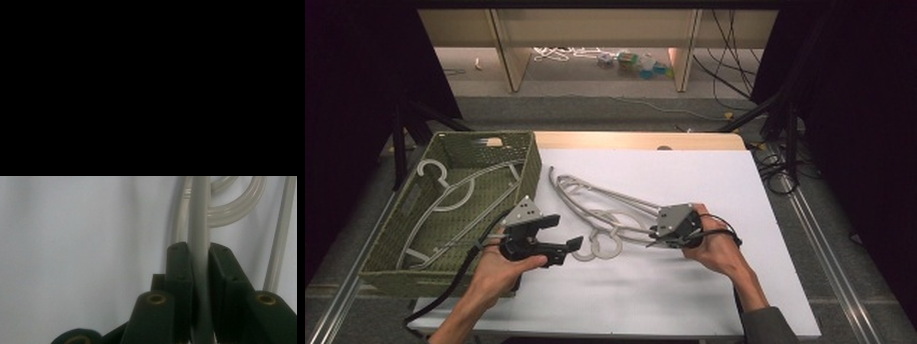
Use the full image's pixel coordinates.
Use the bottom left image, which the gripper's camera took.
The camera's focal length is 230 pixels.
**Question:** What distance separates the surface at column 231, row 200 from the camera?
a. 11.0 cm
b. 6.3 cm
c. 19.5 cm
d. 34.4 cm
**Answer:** c. 19.5 cm

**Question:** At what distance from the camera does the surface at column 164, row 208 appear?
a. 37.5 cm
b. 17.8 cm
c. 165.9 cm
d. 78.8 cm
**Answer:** b. 17.8 cm

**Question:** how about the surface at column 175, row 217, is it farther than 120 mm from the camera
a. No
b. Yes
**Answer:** b. Yes

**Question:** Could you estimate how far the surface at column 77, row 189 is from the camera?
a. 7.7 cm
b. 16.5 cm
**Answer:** b. 16.5 cm

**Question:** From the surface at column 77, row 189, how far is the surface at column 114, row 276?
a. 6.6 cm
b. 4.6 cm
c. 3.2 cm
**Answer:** a. 6.6 cm

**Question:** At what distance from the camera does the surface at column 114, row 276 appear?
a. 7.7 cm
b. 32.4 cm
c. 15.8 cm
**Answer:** c. 15.8 cm

